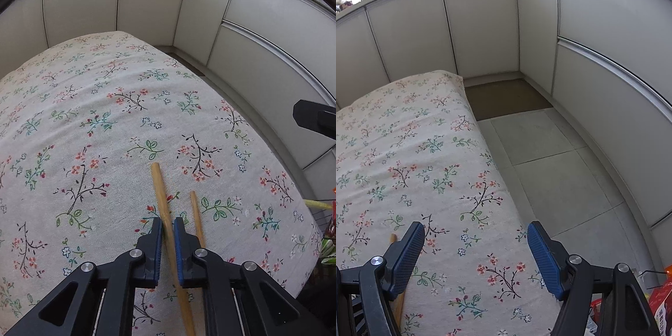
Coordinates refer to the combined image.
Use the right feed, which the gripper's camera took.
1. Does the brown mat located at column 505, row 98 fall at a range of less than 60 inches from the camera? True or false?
true
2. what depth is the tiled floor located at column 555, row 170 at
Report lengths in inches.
Maybe 26.6 inches.
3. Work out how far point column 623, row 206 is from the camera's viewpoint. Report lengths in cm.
Estimated at 57.9 centimeters.
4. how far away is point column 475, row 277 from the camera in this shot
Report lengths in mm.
Approximately 173 millimeters.
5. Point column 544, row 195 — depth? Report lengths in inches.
Around 24.0 inches.
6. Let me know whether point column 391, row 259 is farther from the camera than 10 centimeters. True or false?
false
